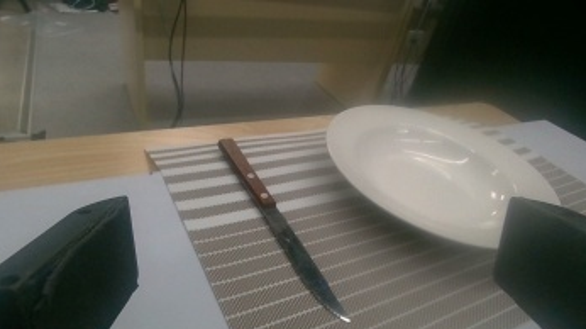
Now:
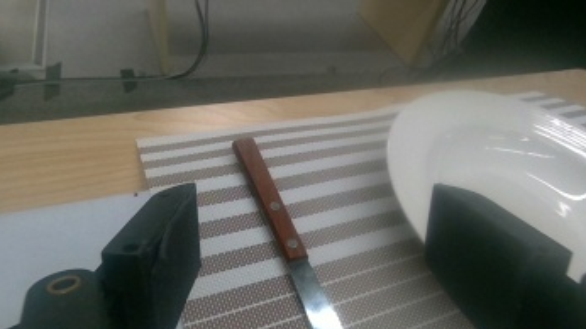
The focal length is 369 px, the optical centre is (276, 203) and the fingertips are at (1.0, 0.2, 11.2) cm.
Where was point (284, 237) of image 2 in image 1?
[259, 193]
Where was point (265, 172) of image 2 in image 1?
[243, 157]
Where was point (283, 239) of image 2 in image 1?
[258, 194]
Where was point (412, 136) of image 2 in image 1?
[344, 133]
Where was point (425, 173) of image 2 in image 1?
[356, 155]
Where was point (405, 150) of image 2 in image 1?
[340, 140]
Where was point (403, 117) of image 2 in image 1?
[337, 122]
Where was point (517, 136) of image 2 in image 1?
[416, 131]
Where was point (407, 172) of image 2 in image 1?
[343, 154]
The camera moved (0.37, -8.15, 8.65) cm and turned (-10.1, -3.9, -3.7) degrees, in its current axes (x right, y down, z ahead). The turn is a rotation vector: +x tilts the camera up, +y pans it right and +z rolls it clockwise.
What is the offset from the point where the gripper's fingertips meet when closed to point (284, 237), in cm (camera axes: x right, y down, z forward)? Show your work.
Same point in image 1: (259, 193)
Lens distortion: small
Corrected for the turn = (259, 193) rotated by (10.1, 3.9, 3.7) degrees = (287, 127)
Parallax in y = 127 - 237 = -110 px
Pixels from centre = 127 - 203 = -76 px
Depth = (focal length × move down - pixels from centre × move ahead) / parallax = (369 × (-8.15) - (-76) × 8.65) / (-110) = (-3007.35 - (-657.4)) / (-110) = -2349.95 / (-110) = 21.4 cm
Right of the camera = (x - centre x) × depth / focal length = (284 - 276) × 21.4 / 369 = 0.5 cm
Down from the camera = (y - centre y) × depth / focal length = (237 - 203) × 21.4 / 369 = 2.0 cm
Offset = (right, down, depth) - fingertips = (0.5, 2.0, 21.4) - (1.0, 0.2, 11.2) = (-0.5, 1.8, 10.2) cm
Between the fingers? no
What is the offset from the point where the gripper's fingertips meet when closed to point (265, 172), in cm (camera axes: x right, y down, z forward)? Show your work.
Same point in image 1: (243, 157)
Lens distortion: small
Corrected for the turn = (243, 157) rotated by (10.1, 3.9, 3.7) degrees = (273, 88)
Parallax in y = 88 - 172 = -84 px
Pixels from centre = 88 - 203 = -115 px
Depth = (focal length × move down - pixels from centre × move ahead) / parallax = (369 × (-8.15) - (-115) × 8.65) / (-84) = (-3007.35 - (-994.75)) / (-84) = -2012.6 / (-84) = 24.0 cm
Right of the camera = (x - centre x) × depth / focal length = (265 - 276) × 24.0 / 369 = -0.7 cm
Down from the camera = (y - centre y) × depth / focal length = (172 - 203) × 24.0 / 369 = -2.0 cm
Offset = (right, down, depth) - fingertips = (-0.7, -2.0, 24.0) - (1.0, 0.2, 11.2) = (-1.7, -2.2, 12.8) cm
Between the fingers? no
